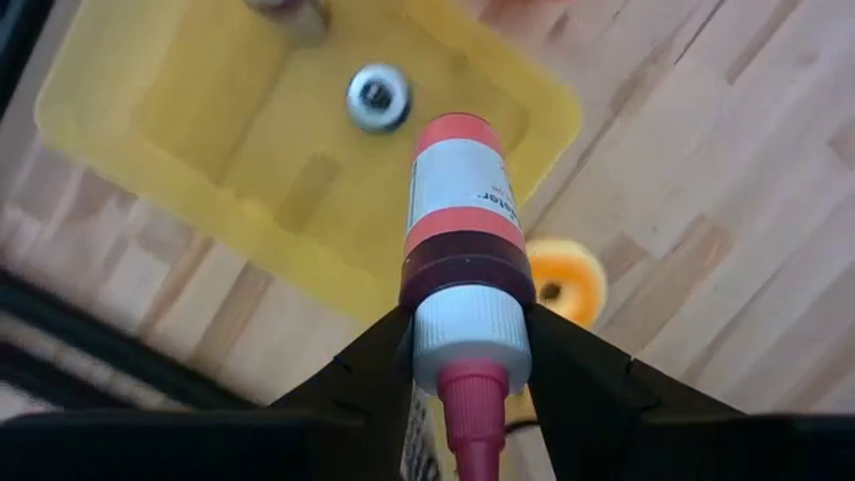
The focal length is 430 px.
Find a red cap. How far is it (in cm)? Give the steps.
Position in the image: (473, 378)
Opposite edges: (445, 420), (504, 420)
Size in pixels = 504 − 445 = 59 px
Real size ≈ 1.2 cm
Distance from the camera = focal length × real size ÷ size in pixels = 430 × 1.2 ÷ 59 = 8.7 cm
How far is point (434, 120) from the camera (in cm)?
15.5
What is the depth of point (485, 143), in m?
0.142
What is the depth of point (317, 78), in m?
0.296
